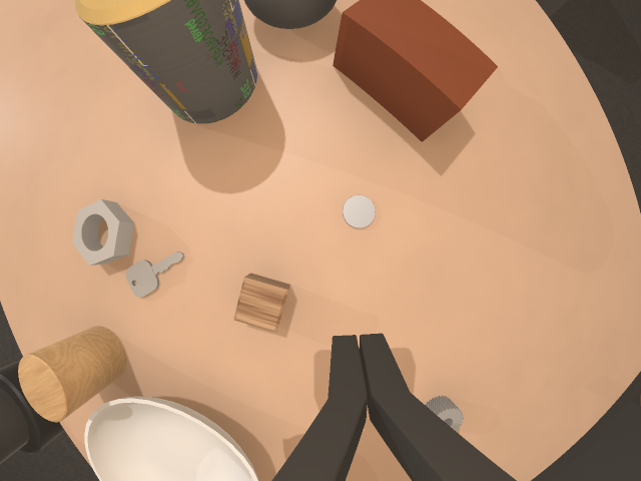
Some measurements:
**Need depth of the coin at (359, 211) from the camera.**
19.7 centimeters.

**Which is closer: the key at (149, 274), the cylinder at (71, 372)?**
The cylinder.

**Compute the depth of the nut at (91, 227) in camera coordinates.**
18.1 centimeters.

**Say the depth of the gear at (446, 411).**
18.2 centimeters.

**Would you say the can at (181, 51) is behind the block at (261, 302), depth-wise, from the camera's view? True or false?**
False.

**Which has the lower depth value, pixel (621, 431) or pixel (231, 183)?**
Pixel (231, 183).

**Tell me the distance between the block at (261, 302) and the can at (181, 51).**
13.2 centimeters.

